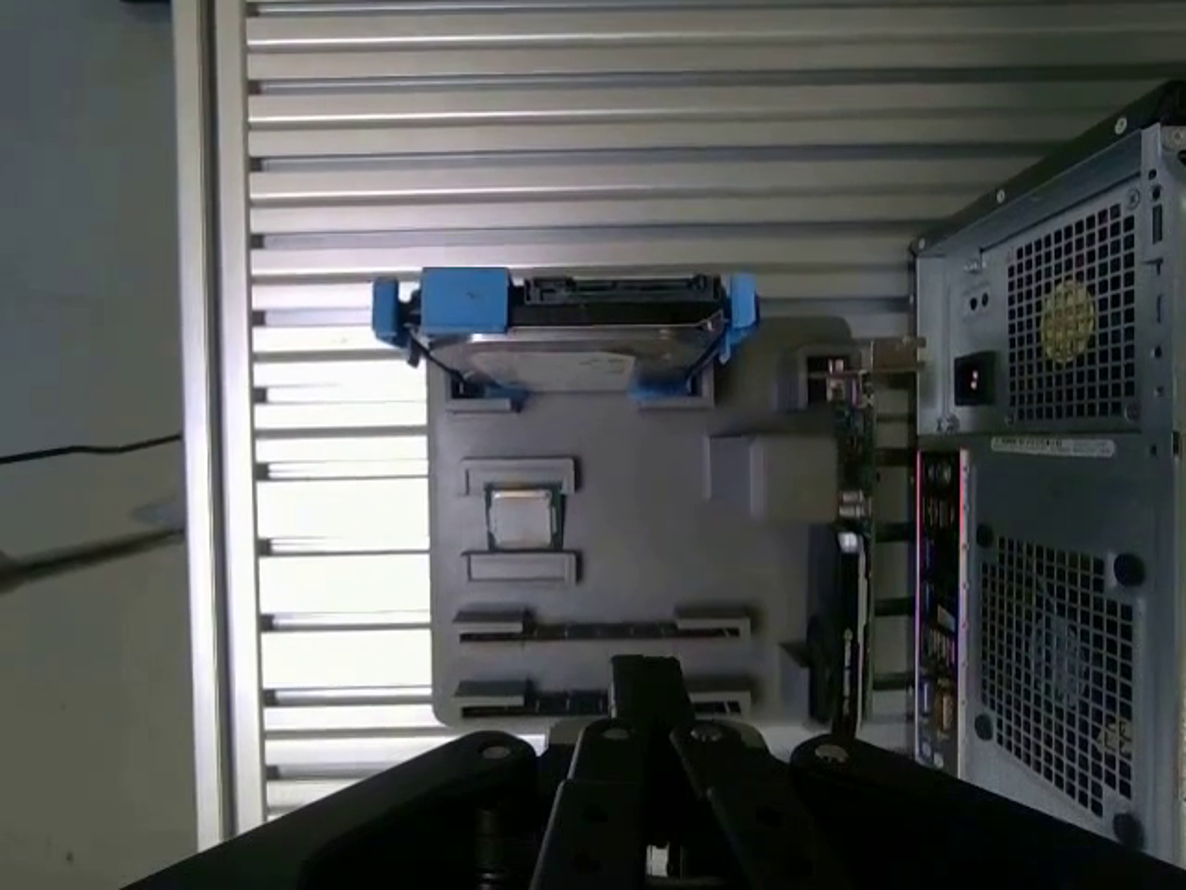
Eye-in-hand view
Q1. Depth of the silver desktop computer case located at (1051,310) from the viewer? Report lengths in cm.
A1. The camera is 28.5 cm from the silver desktop computer case located at (1051,310).

